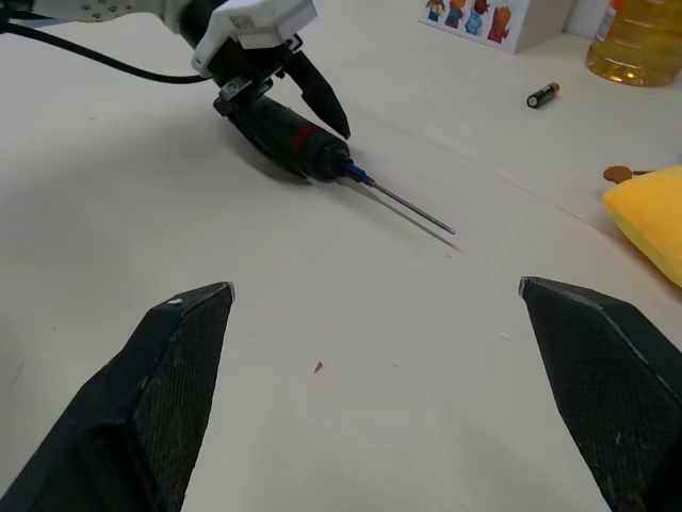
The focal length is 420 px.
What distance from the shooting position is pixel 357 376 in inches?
8.66

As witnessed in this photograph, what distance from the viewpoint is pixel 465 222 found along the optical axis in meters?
0.30

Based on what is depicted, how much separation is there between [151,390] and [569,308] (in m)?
0.08

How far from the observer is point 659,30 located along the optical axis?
44.6 centimetres

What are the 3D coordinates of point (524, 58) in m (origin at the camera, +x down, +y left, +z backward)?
(-0.252, -0.240, -0.531)

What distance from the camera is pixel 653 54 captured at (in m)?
0.46

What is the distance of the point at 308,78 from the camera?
326 millimetres

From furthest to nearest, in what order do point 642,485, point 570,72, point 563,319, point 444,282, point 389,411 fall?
point 570,72 > point 444,282 > point 389,411 > point 563,319 > point 642,485

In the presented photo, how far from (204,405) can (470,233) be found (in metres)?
0.25

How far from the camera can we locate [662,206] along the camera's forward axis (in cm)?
26.2

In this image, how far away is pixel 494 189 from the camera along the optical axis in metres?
0.33

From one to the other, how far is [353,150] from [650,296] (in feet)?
0.79

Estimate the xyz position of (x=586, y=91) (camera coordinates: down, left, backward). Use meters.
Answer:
(-0.187, -0.284, -0.472)

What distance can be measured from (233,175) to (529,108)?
0.32 meters

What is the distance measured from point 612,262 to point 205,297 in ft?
0.95

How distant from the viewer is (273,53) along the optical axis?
0.30m

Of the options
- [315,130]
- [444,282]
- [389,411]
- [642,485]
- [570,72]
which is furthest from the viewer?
[570,72]

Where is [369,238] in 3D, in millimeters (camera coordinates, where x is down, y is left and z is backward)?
(-12, -23, -292)

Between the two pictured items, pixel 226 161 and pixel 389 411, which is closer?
pixel 389 411

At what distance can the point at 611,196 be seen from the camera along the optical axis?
28.7cm

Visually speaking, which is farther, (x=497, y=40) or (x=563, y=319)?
(x=497, y=40)

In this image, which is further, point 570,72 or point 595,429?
point 570,72

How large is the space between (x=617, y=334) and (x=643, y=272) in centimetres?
26.0
